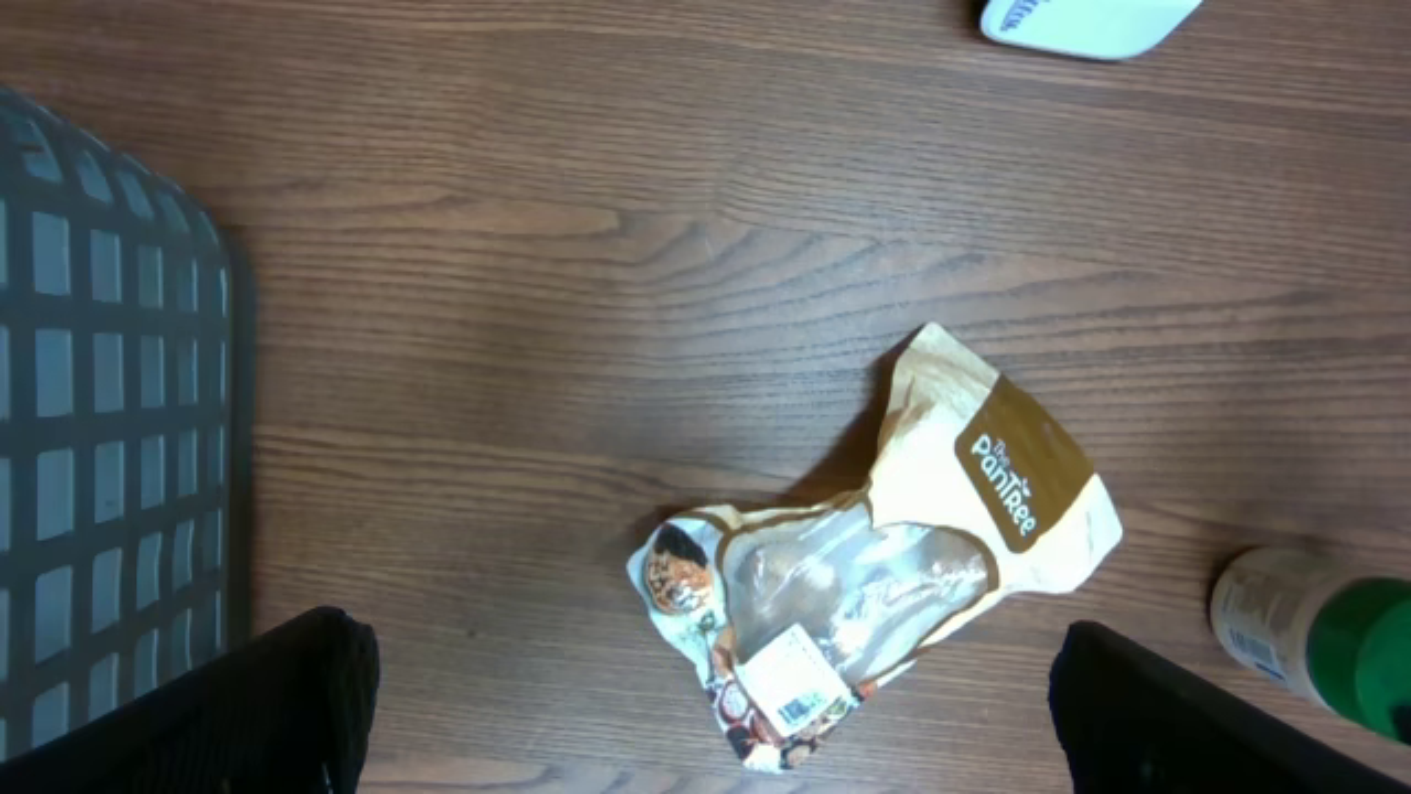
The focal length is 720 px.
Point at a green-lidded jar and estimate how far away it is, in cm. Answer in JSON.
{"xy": [1310, 616], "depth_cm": 32.2}
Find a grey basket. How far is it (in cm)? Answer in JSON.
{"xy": [124, 440], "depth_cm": 23.9}
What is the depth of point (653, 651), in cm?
36.5
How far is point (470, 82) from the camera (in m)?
0.35
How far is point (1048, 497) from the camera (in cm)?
33.8
